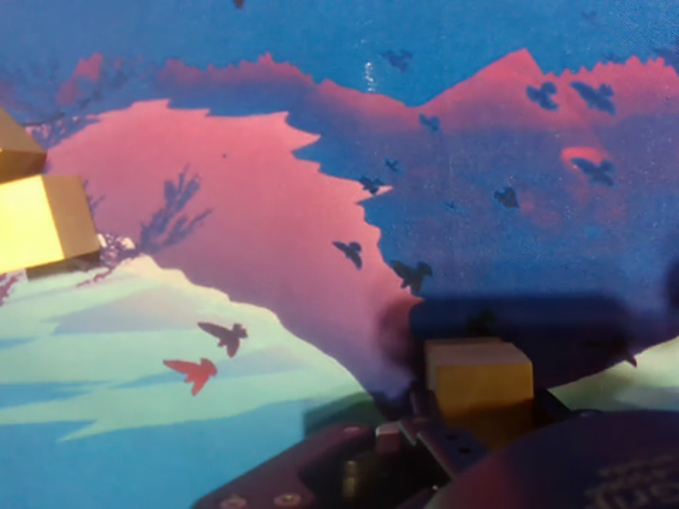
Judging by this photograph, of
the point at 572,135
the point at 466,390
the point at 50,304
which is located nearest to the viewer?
the point at 466,390

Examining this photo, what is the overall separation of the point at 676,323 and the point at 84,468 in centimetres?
24.6

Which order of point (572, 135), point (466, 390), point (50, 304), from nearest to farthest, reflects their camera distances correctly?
point (466, 390) → point (572, 135) → point (50, 304)

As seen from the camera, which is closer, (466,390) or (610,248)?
(466,390)

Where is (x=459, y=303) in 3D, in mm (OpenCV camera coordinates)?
(47, 19, 251)

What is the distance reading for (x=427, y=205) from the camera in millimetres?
248

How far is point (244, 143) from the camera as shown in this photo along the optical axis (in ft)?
0.822

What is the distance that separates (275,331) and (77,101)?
117mm

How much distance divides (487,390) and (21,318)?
0.623 ft

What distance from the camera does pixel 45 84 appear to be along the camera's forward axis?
254mm

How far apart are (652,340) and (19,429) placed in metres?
0.258

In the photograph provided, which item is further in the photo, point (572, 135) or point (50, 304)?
point (50, 304)

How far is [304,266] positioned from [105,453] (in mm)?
113

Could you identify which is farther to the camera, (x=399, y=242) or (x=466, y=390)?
(x=399, y=242)

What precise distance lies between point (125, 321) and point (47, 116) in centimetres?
8.5

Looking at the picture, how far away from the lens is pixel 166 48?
249mm

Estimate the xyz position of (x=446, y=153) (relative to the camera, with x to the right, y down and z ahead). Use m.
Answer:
(0.041, -0.039, 0.245)

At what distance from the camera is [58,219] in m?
0.234

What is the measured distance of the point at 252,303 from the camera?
25.7cm

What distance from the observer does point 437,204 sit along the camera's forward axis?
24.7 centimetres

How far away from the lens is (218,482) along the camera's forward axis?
0.875ft

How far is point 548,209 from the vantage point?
24.4 cm

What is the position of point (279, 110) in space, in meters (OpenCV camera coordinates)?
(-0.023, -0.055, 0.248)
